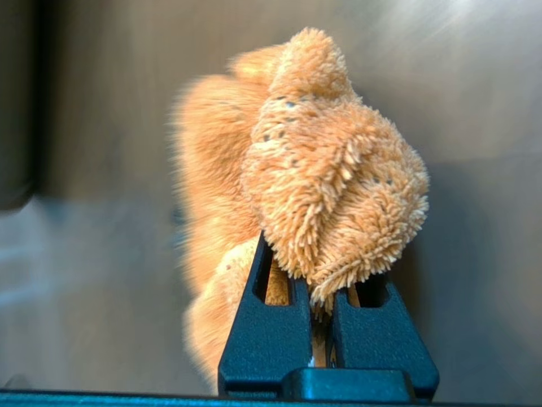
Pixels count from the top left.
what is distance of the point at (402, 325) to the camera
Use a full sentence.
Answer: The depth of the point at (402, 325) is 3.0 in.
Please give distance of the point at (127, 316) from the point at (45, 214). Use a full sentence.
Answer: The estimated distance from the point at (45, 214) to the point at (127, 316) is 6.6 in.
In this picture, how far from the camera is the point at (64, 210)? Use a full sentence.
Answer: The point at (64, 210) has a depth from the camera of 13.8 in.
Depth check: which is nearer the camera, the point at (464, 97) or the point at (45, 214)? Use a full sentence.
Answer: In the comparison between the point at (464, 97) and the point at (45, 214), the closer to the camera is the point at (464, 97).
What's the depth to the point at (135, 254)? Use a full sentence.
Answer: Measured from the camera, the point at (135, 254) is 10.8 in away.
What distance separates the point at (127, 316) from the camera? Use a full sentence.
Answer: The point at (127, 316) appears at a camera distance of 12.3 in.
